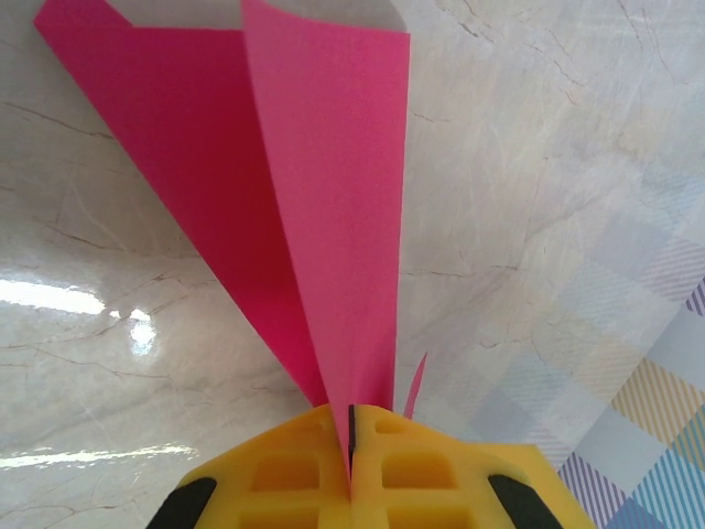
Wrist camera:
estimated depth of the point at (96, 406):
4.5 inches
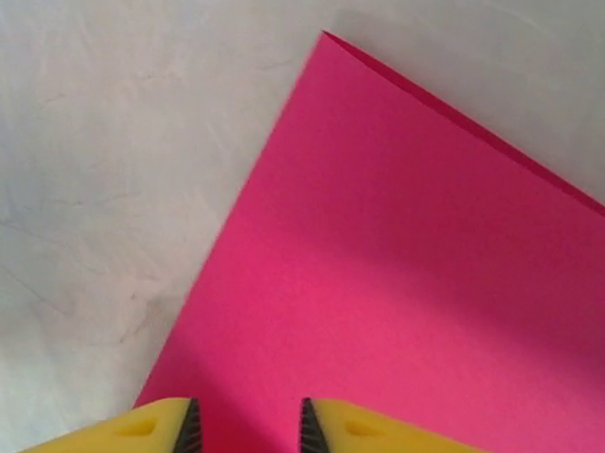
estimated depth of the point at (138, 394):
7.2 inches
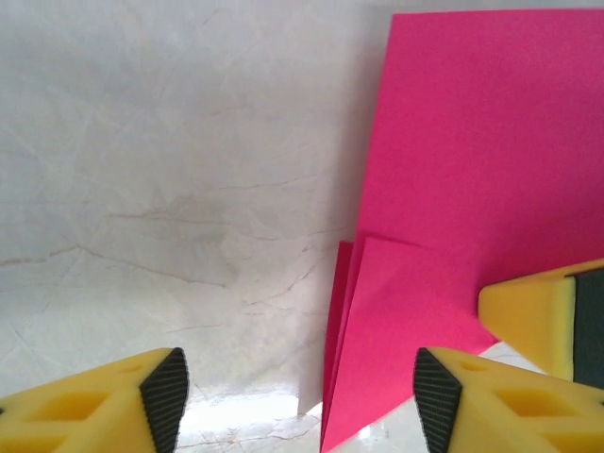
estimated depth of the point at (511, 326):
5.3 inches
